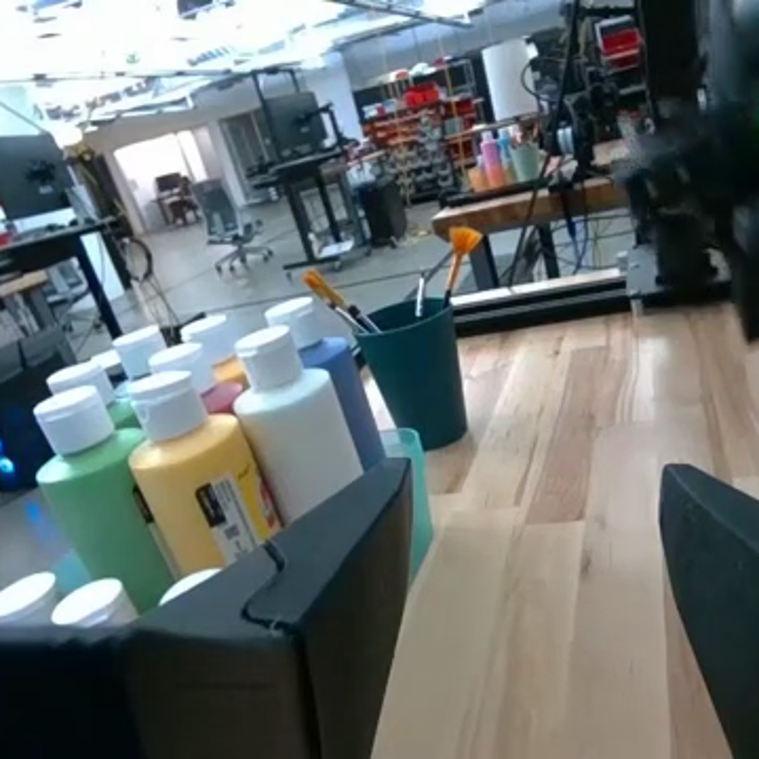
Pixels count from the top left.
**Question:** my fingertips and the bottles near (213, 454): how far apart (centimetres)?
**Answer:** 20.5 cm.

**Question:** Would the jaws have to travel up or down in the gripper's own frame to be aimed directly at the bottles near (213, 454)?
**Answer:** Down.

